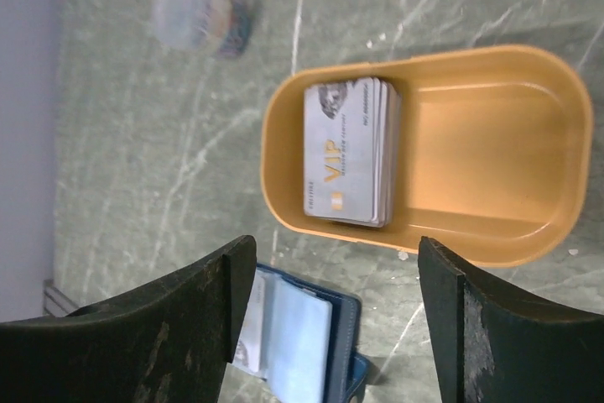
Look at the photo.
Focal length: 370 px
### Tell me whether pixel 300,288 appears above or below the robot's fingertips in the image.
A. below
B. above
A

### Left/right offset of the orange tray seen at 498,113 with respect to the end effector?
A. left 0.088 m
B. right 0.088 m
B

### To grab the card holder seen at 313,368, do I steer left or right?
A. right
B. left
B

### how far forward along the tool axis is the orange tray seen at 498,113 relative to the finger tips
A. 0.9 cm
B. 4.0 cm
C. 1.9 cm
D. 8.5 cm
D

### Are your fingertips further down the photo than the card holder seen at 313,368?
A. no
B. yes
A

